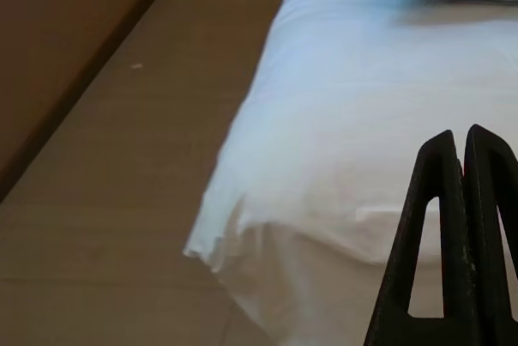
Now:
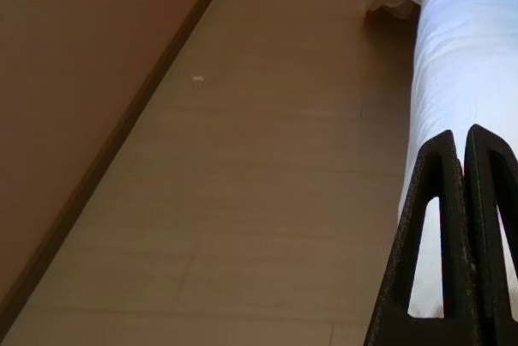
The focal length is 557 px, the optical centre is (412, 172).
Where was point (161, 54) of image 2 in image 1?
[102, 42]
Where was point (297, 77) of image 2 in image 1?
[233, 63]
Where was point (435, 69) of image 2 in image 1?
[275, 35]
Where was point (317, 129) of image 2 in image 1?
hidden
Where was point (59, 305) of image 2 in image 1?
out of view
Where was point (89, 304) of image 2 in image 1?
[8, 274]
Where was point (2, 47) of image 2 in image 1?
out of view
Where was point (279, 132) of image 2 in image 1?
[209, 115]
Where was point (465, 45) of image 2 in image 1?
[304, 13]
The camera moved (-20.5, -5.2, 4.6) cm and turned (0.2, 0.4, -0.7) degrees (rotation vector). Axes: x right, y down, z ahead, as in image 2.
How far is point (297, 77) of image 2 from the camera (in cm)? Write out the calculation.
Match in image 1: (233, 63)
Lens distortion: small
With the camera's turn undone = (233, 63) rotated by (-0.2, -0.4, 0.7) degrees = (230, 63)
Parallax in x = 230 - 297 = -67 px
Pixels from centre = 230 - 412 = -182 px
Depth = (focal length * move right - pixels from centre * move ahead) / parallax = (557 * (-20.5) - (-182) * 4.6) / (-67) = (-11418.5 - (-837.2)) / (-67) = -10581.3 / (-67) = 157.9 cm
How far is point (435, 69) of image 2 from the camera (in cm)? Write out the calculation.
Match in image 1: (275, 35)
Lens distortion: small
With the camera's turn undone = (275, 35) rotated by (-0.2, -0.4, 0.7) degrees = (273, 35)
Parallax in x = 273 - 435 = -162 px
Pixels from centre = 273 - 412 = -139 px
Depth = (focal length * move right - pixels from centre * move ahead) / parallax = (557 * (-20.5) - (-139) * 4.6) / (-162) = (-11418.5 - (-639.4)) / (-162) = -10779.1 / (-162) = 66.5 cm
